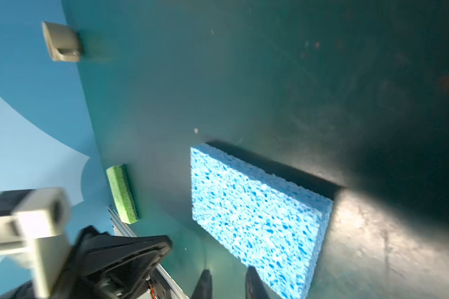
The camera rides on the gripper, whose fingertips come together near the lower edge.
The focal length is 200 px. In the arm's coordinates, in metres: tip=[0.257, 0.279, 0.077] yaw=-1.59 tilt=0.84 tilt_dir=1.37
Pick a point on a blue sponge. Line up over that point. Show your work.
Blue sponge: pixel (264, 216)
Going straight down, the gripper lands at: (281, 229)
Error right in the image ~ -0.013 m
Error up in the image ~ 0.003 m
Image right, in the arm's axes = (cos(yaw), sin(yaw)) = (cos(-1.59), sin(-1.59)) = (-0.019, -1.000)
Image up, in the arm's axes = (-sin(yaw), cos(yaw)) = (1.000, -0.019)
Move = error right * image right + error up * image up = -0.013 * (-0.019, -1.000) + 0.003 * (1.000, -0.019) = (0.003, 0.013) m
New position = tip + move = (0.257, 0.279) + (0.003, 0.013) = (0.260, 0.292) m
Distance to move = sqrt(0.003**2 + 0.013**2) = 0.013 m
Lined up already (within 0.02 m)? 0.013 < 0.02, so yes
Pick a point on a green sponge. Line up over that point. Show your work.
Green sponge: pixel (117, 173)
Going straight down, the gripper lands at: (281, 229)
Error right in the image ~ -0.373 m
Error up in the image ~ -0.072 m (as if seen from straight overhead; perspective puts the point's pixel above the landing spot)
Image right, in the arm's axes = (cos(yaw), sin(yaw)) = (cos(-1.59), sin(-1.59)) = (-0.019, -1.000)
Image up, in the arm's axes = (-sin(yaw), cos(yaw)) = (1.000, -0.019)
Move = error right * image right + error up * image up = -0.373 * (-0.019, -1.000) + (-0.072) * (1.000, -0.019) = (-0.065, 0.374) m
New position = tip + move = (0.257, 0.279) + (-0.065, 0.374) = (0.192, 0.653) m
Distance to move = sqrt((-0.065)**2 + 0.374**2) = 0.380 m
Lined up already (within 0.02 m)? 0.380 >= 0.02, so no
